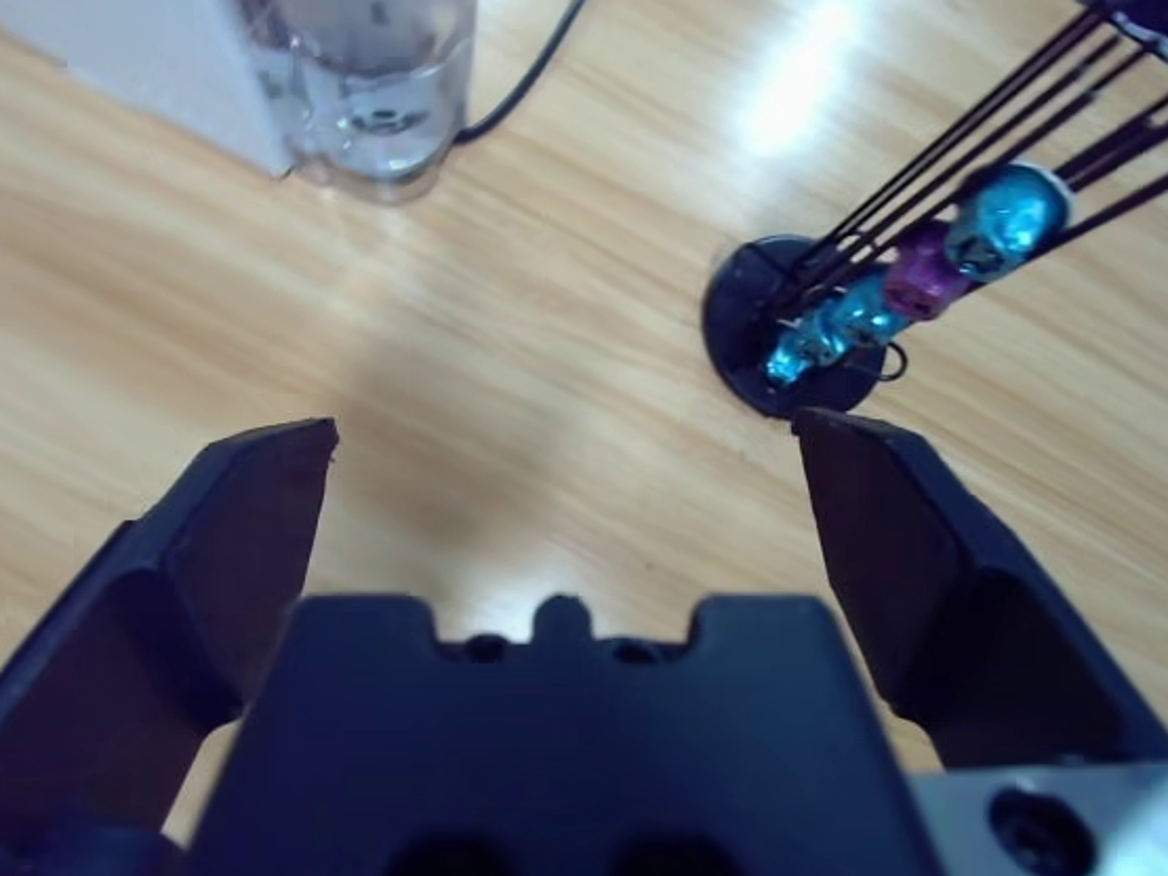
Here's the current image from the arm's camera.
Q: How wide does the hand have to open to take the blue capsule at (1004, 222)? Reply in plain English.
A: The physical width of the blue capsule at (1004, 222) comes out to 25mm.
